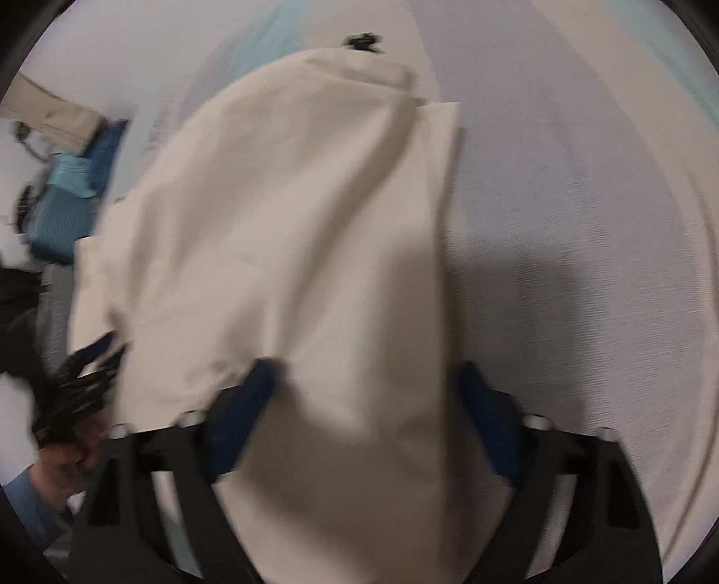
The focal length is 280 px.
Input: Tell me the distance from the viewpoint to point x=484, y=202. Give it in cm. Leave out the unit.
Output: 10.2
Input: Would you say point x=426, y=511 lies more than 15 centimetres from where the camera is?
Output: Nope
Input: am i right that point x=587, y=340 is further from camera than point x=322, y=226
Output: Nope
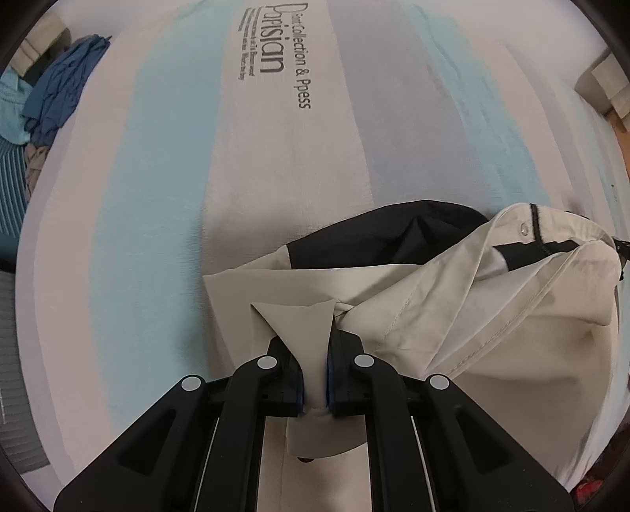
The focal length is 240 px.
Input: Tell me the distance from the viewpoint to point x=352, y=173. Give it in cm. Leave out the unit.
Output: 19.7
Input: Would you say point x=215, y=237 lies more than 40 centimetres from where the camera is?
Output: Nope
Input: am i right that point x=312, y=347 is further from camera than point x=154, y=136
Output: Nope
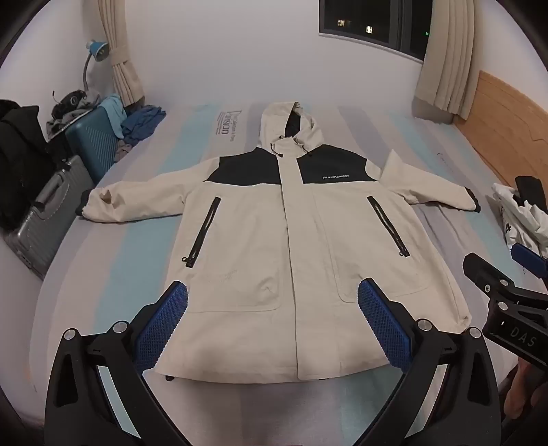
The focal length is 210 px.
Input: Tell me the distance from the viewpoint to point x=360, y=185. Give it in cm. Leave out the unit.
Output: 51.7
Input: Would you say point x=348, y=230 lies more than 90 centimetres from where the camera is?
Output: Nope
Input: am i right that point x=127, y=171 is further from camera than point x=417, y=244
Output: Yep
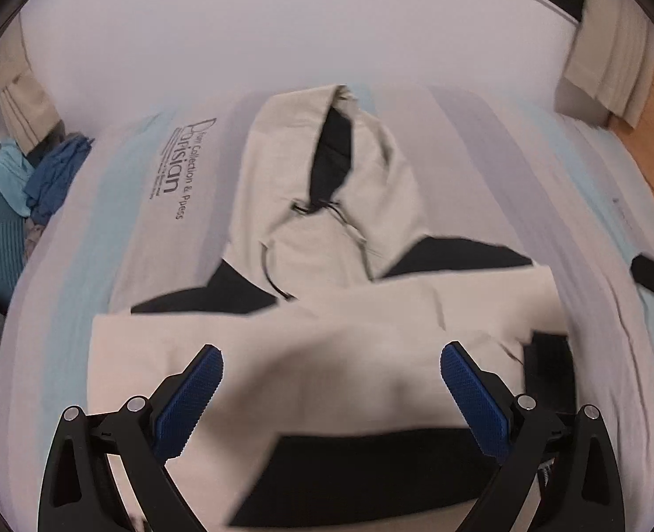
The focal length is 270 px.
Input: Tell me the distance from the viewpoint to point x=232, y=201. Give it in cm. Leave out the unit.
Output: 34.9
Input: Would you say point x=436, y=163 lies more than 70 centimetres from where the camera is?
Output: Nope
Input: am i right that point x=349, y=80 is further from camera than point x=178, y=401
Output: Yep
